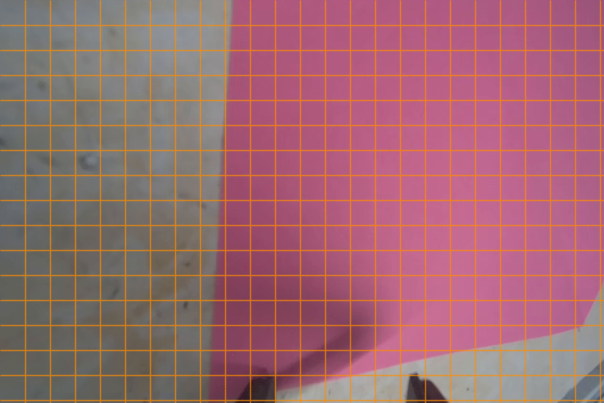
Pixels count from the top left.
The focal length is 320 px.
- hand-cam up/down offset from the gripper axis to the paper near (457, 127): Up 0.064 metres
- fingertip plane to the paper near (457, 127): 0.032 metres
